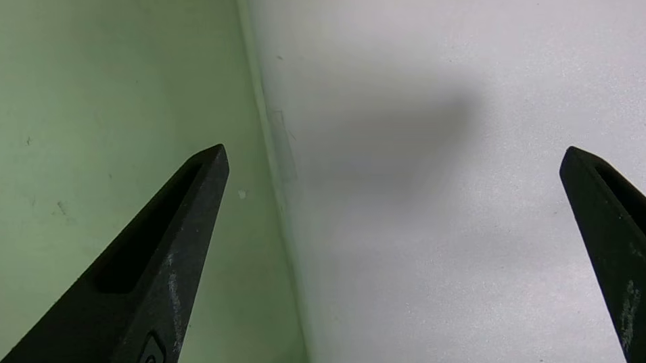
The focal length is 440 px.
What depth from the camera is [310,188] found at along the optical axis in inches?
7.86

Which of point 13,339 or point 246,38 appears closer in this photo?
point 246,38

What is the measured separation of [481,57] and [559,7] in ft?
0.12

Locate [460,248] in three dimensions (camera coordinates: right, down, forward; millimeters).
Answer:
(62, 30, 193)

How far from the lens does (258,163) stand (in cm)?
20.1

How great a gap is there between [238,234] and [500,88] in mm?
133

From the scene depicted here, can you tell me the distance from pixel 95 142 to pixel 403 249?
5.92 inches

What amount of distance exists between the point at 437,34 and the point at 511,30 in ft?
0.10

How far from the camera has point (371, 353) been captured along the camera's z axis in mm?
204

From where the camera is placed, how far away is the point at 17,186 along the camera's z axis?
0.720 ft

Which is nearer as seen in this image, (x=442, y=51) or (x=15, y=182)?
(x=442, y=51)

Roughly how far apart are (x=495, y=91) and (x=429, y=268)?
8.3 cm

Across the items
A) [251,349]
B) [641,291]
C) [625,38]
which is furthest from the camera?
[251,349]

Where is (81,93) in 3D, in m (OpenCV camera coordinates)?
(-0.110, -0.040, 0.209)

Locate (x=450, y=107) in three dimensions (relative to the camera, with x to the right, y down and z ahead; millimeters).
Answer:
(55, -32, 187)

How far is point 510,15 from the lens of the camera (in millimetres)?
179

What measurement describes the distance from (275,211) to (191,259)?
100mm

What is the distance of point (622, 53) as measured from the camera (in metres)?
0.17

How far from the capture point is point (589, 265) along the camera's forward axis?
7.28 inches

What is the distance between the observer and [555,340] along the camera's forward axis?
0.19 meters

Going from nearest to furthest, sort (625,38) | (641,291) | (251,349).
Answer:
1. (641,291)
2. (625,38)
3. (251,349)

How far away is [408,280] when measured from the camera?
19.8 cm

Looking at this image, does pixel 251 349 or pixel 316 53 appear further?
pixel 251 349
